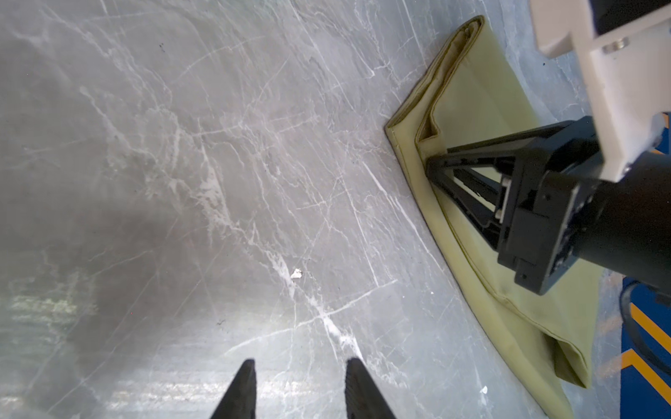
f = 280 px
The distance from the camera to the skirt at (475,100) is 28 centimeters.
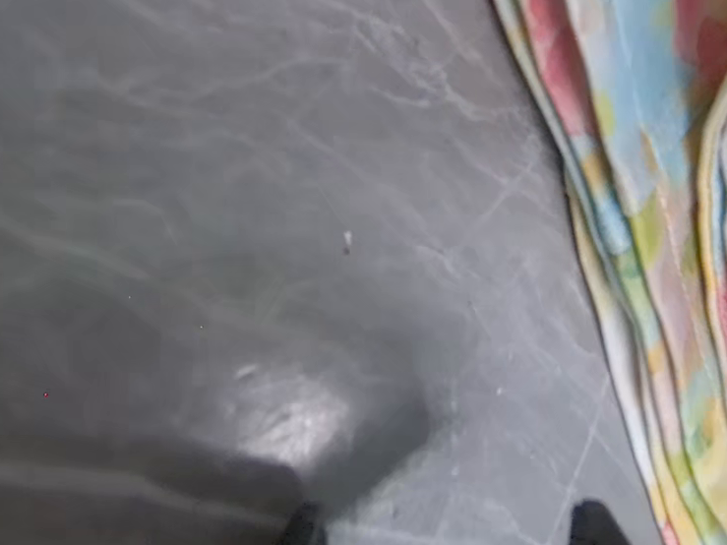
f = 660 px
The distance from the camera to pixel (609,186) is 11 centimeters.
